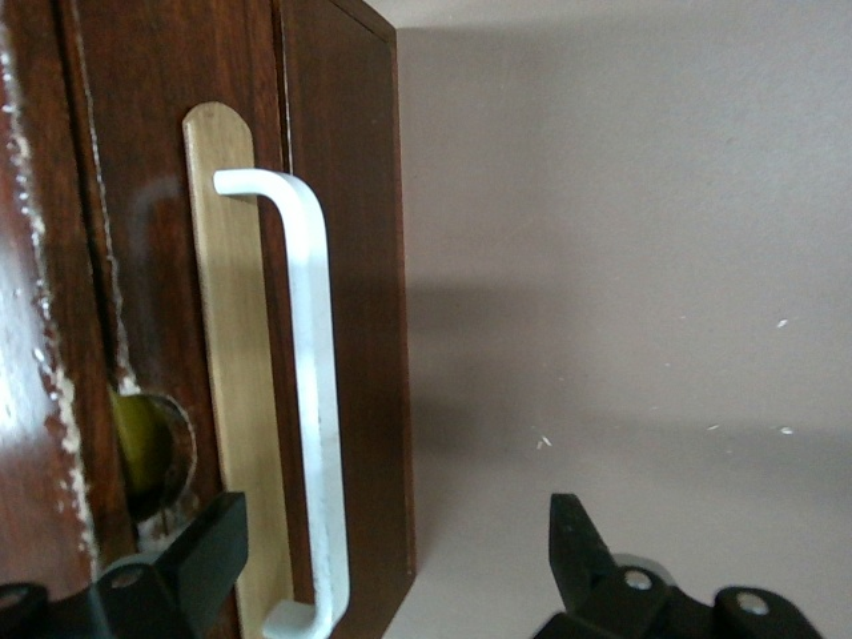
**Question:** how far is the pale wood strip near (234, 334) off the gripper centerline, left or right? Give it in cm. No need to be exact.
**Answer:** 5 left

**Question:** How far apart are the jaw tips and the handle near (314, 400)? Give it in cm. No need to be exact. Number only.
**Answer:** 5

**Question:** Camera frame question: should the TCP go up or down to point at the pale wood strip near (234, 334)?
**Answer:** up

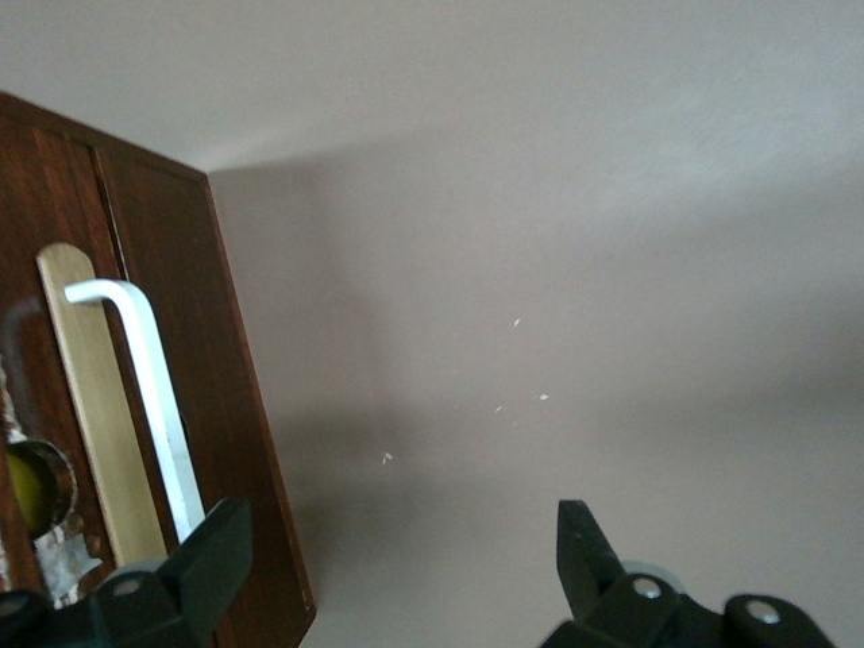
**Question:** how far is the drawer near (95, 405) off the gripper centerline, left or right? Give it in cm. No need to be exact.
**Answer:** 15 left

**Question:** Camera frame question: should the TCP go up or down to point at the drawer near (95, 405)?
**Answer:** up

